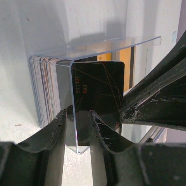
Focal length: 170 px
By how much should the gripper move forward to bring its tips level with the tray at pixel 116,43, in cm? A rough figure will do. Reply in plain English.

The approach depth from the fingertips to the tray at pixel 116,43 is about 14 cm.

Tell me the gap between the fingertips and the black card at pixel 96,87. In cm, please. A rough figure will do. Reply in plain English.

The Euclidean distance from the gripper fingertips to the black card at pixel 96,87 is 3 cm.

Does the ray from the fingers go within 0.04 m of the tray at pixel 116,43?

No

